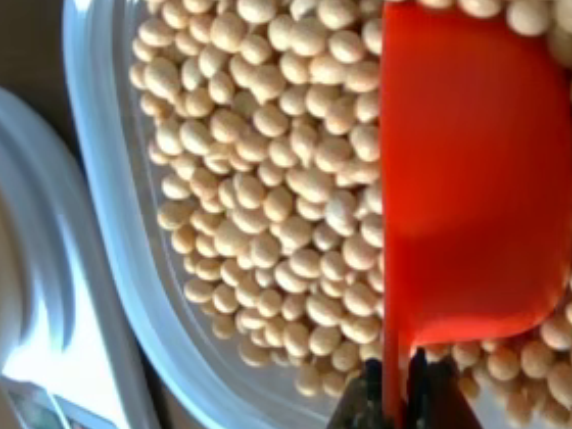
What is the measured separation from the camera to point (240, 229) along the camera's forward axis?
0.150 metres

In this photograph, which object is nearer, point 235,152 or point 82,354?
point 235,152

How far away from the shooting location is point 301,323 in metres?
0.150

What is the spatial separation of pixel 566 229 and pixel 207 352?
92 millimetres

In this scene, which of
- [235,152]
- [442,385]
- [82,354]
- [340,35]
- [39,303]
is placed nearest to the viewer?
[442,385]

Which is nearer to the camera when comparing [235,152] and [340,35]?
[340,35]

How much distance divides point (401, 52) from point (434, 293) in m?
0.037

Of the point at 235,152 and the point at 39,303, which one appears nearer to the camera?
the point at 235,152

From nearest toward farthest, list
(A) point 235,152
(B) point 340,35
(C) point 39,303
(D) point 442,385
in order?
(D) point 442,385
(B) point 340,35
(A) point 235,152
(C) point 39,303

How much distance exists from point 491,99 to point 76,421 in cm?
33.1

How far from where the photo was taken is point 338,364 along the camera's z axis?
14.3cm

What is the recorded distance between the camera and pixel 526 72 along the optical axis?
9.4cm

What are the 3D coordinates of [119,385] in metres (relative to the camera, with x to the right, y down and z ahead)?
(-0.074, 0.077, 0.318)

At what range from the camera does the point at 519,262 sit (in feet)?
0.309

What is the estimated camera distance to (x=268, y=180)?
0.141m

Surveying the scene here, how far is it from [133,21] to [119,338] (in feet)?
0.667

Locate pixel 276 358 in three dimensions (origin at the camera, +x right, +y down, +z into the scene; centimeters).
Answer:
(-0.1, 3.2, 15.4)

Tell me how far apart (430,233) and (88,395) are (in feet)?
0.933

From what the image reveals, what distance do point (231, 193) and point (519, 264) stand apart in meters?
0.071

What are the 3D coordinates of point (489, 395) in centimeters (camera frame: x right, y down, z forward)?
(3.8, 3.4, 12.1)

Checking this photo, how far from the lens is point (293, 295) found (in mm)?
150

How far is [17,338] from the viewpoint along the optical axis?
312 mm

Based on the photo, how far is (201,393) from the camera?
0.155 meters
